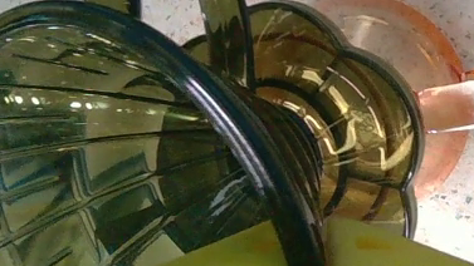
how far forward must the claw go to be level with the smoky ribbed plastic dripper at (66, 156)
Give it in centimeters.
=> Approximately 3.5 centimeters.
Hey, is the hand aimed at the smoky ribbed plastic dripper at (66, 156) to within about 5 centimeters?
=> no
